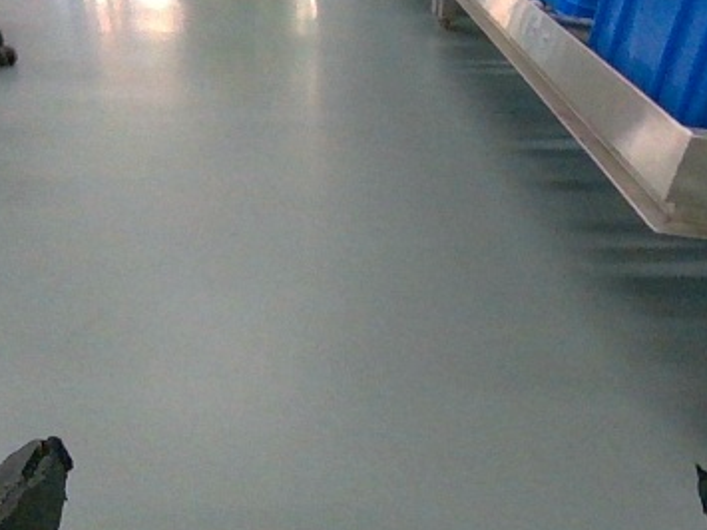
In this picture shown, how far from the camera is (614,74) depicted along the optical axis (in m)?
0.933

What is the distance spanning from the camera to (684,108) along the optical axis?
840 mm

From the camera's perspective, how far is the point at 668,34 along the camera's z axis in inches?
34.22

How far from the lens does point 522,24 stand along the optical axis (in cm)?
125.9

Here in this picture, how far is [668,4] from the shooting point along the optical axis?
2.902 feet

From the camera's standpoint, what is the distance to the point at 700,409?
3.278 feet

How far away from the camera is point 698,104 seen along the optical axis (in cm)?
82.4
